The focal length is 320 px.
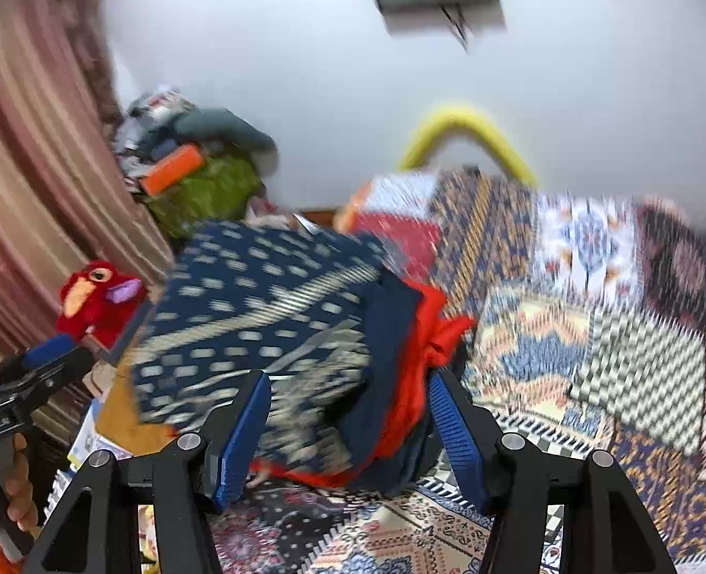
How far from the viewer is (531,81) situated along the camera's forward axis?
0.829 meters

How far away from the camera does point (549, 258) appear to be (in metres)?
0.422

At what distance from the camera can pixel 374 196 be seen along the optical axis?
1.881 ft

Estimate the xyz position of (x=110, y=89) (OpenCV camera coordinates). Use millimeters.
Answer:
(-1356, -1132, 1173)

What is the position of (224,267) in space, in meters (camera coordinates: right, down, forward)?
(-0.110, -0.018, 0.263)

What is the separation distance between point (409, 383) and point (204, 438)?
7.50 inches

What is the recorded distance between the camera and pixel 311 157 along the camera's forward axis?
1.426 meters

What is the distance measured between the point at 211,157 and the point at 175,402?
53.15 inches

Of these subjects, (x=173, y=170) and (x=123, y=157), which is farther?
(x=123, y=157)

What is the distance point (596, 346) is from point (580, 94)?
100.1 cm

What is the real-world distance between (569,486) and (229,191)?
5.104 feet

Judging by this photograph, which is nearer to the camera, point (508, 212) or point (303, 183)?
point (508, 212)

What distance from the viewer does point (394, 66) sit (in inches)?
38.81

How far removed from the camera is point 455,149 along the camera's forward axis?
3.736 ft

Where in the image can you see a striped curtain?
(17, 177)

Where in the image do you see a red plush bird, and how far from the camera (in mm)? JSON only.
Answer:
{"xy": [95, 303], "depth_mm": 782}

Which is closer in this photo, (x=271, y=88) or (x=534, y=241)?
(x=534, y=241)

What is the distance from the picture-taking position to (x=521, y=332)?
0.383 metres

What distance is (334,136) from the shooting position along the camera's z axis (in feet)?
4.289
